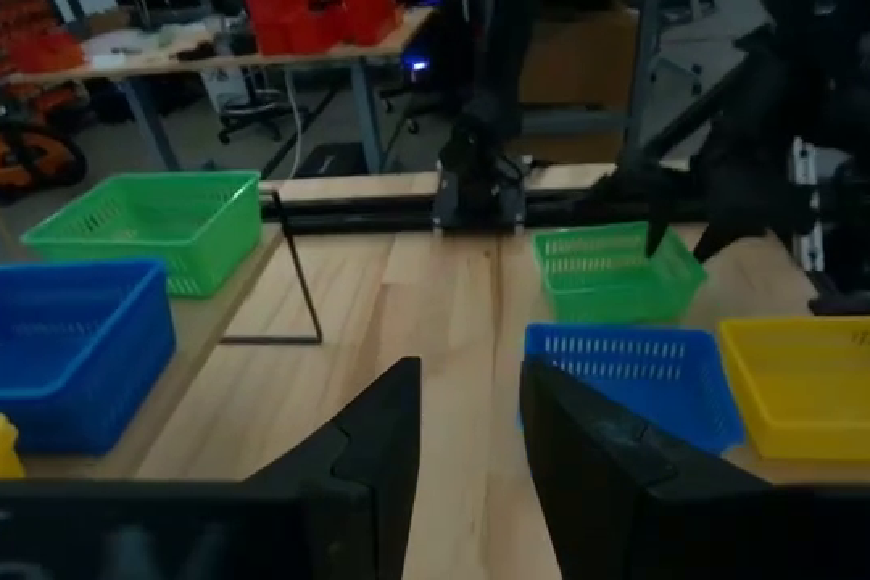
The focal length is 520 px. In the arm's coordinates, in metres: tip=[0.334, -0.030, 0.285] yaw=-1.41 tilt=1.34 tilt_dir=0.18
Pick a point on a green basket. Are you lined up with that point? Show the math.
Green basket: at (181, 218)
Where the gripper would land if lowered straight down: below the image
Error right in the image ≈ -0.242 m
Error up in the image ≈ 0.339 m
Image right, in the arm's axes = (cos(yaw), sin(yaw)) = (cos(-1.41), sin(-1.41)) = (0.160, -0.987)
Image up, in the arm's axes = (-sin(yaw), cos(yaw)) = (0.987, 0.160)
Move = error right × image right + error up × image up = -0.242 × (0.160, -0.987) + 0.339 × (0.987, 0.160) = (0.296, 0.293) m
Target = tip + move = (0.334, -0.030) + (0.296, 0.293) = (0.630, 0.263) m
Length of the move = √(0.296² + 0.293²) = 0.416 m
Lined up (within 0.02 m)? 0.416 ≥ 0.02, so no
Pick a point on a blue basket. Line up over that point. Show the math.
Blue basket: at (45, 339)
Where the gripper would land if lowered straight down: below the image
Error right in the image ≈ -0.287 m
Error up in the image ≈ 0.198 m
Image right, in the arm's axes = (cos(yaw), sin(yaw)) = (cos(-1.41), sin(-1.41)) = (0.160, -0.987)
Image up, in the arm's axes = (-sin(yaw), cos(yaw)) = (0.987, 0.160)
Move = error right × image right + error up × image up = -0.287 × (0.160, -0.987) + 0.198 × (0.987, 0.160) = (0.150, 0.315) m
Target = tip + move = (0.334, -0.030) + (0.150, 0.315) = (0.484, 0.285) m
Length of the move = √(0.150² + 0.315²) = 0.349 m
Lined up to begin with (within 0.02 m)? 0.349 ≥ 0.02, so no
